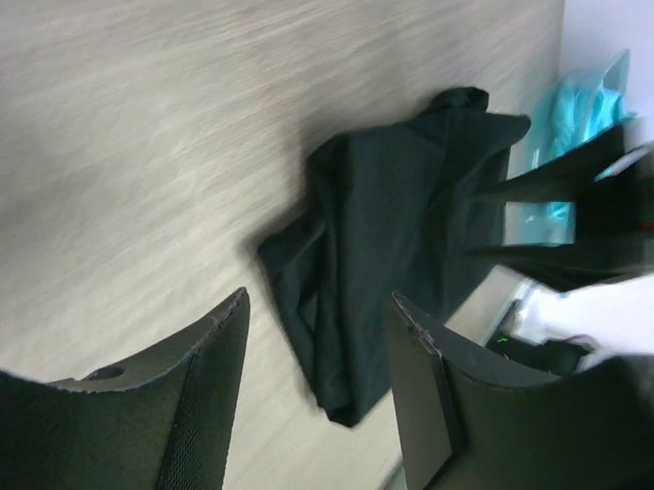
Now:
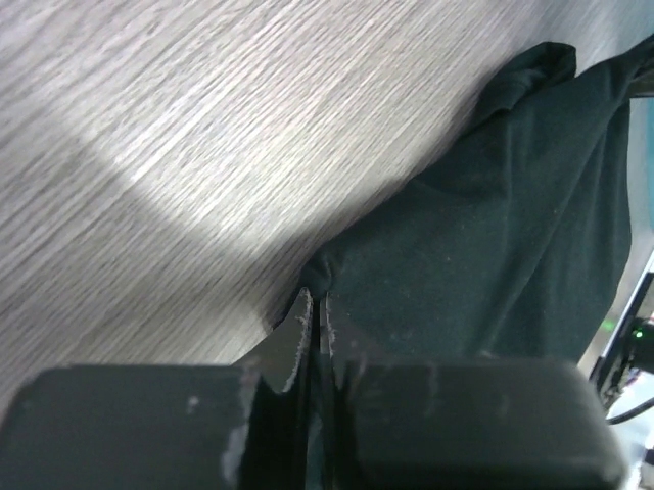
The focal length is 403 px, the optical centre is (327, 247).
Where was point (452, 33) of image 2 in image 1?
[425, 49]
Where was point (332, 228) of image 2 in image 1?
[345, 124]
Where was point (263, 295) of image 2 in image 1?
[303, 141]
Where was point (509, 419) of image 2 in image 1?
on the gripper
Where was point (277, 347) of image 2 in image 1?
on the gripper
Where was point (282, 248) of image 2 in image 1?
[319, 119]
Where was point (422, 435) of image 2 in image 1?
on the gripper
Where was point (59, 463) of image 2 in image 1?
on the gripper
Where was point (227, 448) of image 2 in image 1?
on the gripper
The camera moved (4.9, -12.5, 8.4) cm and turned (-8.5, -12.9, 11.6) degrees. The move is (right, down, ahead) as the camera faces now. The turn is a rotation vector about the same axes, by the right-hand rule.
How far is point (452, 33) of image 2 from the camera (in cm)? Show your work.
Same point in image 1: (425, 49)
Lens distortion: small
With the camera's turn undone = (425, 49) rotated by (8.5, 12.9, -11.6) degrees = (485, -81)
Disparity in y = -81 - 33 = -114 px
Pixels from centre = -81 - 247 = -328 px
Depth = (focal length * move down - pixels from centre * move ahead) / disparity = (403 * (-12.5) - (-328) * 8.4) / (-114) = (-5037.5 - (-2755.2)) / (-114) = -2282.3 / (-114) = 20.0 cm
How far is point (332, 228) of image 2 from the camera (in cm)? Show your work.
Same point in image 1: (345, 124)
Lens distortion: small
With the camera's turn undone = (345, 124) rotated by (8.5, 12.9, -11.6) degrees = (408, 39)
Disparity in y = 39 - 228 = -189 px
Pixels from centre = 39 - 247 = -208 px
Depth = (focal length * move down - pixels from centre * move ahead) / disparity = (403 * (-12.5) - (-208) * 8.4) / (-189) = (-5037.5 - (-1747.2)) / (-189) = -3290.3 / (-189) = 17.4 cm
